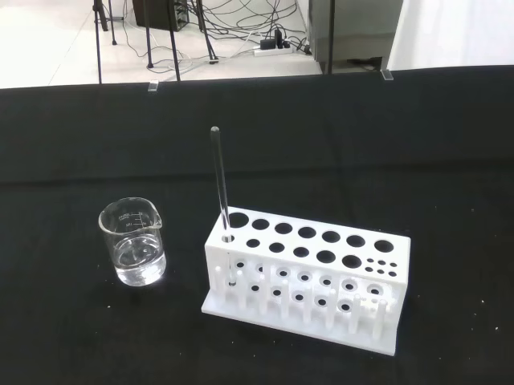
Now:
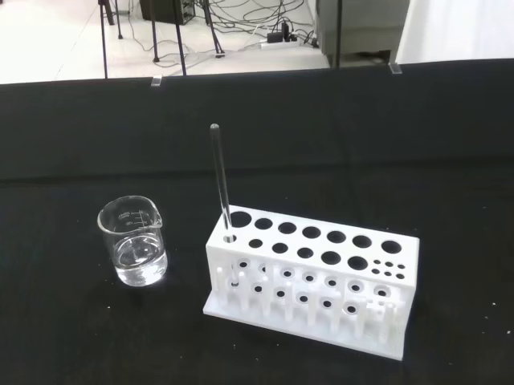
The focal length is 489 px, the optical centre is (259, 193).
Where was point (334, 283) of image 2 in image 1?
[329, 282]
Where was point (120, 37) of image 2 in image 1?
[114, 43]
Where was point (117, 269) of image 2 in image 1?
[117, 269]
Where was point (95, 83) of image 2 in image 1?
[91, 88]
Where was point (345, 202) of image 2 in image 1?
[339, 204]
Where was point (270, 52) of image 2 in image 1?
[263, 58]
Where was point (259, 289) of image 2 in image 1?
[256, 288]
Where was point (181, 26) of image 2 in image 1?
[175, 33]
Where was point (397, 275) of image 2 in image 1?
[389, 273]
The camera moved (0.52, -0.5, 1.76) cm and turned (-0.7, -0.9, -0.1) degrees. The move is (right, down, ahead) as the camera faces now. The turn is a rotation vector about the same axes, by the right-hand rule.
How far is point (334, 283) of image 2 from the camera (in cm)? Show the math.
In image 1: (329, 282)
Lens distortion: small
With the camera's turn undone = (329, 282) rotated by (0.7, 0.9, 0.1) degrees = (337, 276)
Shift in y = 276 - 283 = -7 px, too small to triangulate
Depth by eye: about 54.2 cm
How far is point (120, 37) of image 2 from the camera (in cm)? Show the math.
In image 1: (114, 43)
Lens distortion: small
With the camera's turn undone = (114, 43) rotated by (0.7, 0.9, 0.1) degrees = (122, 37)
Shift in x = 122 - 120 = 2 px, too small to triangulate
Depth by eye: about 295.3 cm
